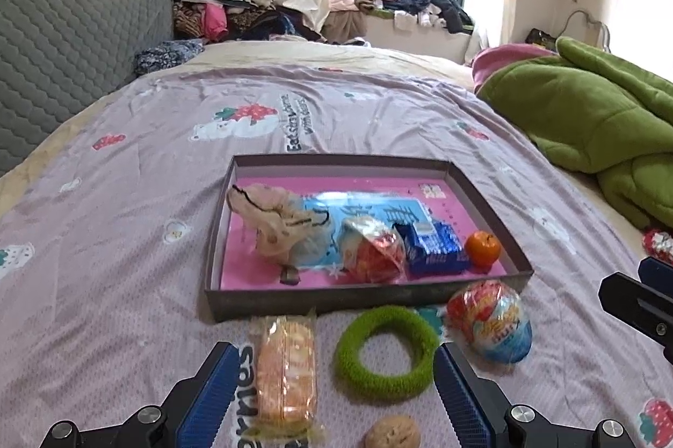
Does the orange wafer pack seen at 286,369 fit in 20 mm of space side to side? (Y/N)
N

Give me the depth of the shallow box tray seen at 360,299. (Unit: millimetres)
261 mm.

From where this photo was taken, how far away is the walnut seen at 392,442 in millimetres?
Its depth is about 168 mm.

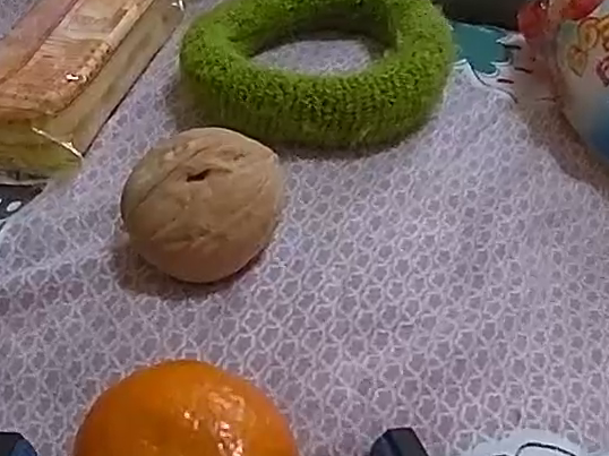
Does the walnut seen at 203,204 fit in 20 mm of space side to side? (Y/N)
N

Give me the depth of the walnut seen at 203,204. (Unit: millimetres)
138 mm.

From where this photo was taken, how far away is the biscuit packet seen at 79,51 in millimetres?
Its depth is about 185 mm.

